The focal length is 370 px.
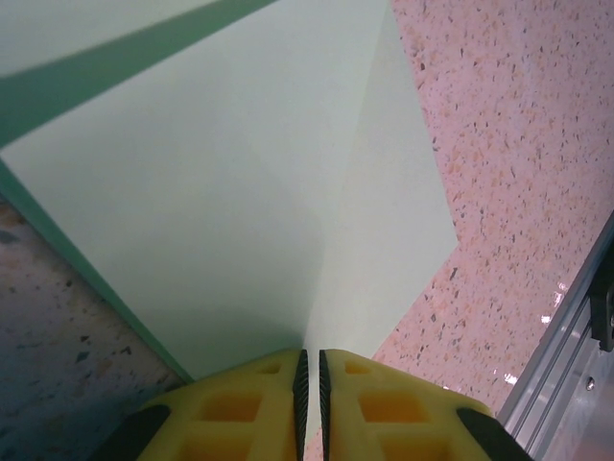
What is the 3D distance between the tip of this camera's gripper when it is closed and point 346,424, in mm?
36

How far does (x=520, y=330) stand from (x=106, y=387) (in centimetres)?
18.7

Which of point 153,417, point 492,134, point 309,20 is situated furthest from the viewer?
point 492,134

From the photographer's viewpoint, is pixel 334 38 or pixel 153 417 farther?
pixel 334 38

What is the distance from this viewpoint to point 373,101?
0.320 ft

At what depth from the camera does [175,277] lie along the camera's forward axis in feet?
0.227

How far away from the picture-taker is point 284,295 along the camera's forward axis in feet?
0.289

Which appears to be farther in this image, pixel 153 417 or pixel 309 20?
pixel 309 20

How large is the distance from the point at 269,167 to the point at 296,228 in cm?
1.6

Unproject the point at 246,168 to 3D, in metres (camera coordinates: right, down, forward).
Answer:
(-0.012, -0.013, 0.076)

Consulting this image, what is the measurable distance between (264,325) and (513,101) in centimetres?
13.2

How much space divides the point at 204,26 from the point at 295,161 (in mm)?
32

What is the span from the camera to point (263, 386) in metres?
0.069

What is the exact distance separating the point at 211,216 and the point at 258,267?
0.054 ft

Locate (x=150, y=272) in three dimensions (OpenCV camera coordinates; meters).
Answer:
(-0.028, 0.007, 0.066)

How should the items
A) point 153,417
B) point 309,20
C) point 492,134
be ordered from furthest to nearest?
point 492,134 → point 309,20 → point 153,417

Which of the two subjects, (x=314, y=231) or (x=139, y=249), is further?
(x=314, y=231)

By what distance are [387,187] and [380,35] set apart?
4.0 centimetres

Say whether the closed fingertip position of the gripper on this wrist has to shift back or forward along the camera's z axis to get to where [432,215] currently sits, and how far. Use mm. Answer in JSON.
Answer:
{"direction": "forward", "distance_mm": 29}

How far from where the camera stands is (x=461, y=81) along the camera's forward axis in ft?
0.399

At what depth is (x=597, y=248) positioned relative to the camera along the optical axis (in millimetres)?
251

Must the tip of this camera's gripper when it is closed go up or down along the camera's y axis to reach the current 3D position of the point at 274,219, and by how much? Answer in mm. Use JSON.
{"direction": "up", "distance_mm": 37}

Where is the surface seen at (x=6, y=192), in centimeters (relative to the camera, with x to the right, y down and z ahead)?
(-4.3, -0.5, 5.3)

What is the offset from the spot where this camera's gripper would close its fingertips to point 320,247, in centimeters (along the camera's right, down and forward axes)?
(0.2, -3.0, 0.0)

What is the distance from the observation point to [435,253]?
12.6cm

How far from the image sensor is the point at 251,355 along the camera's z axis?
0.278ft

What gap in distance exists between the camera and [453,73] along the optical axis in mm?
118
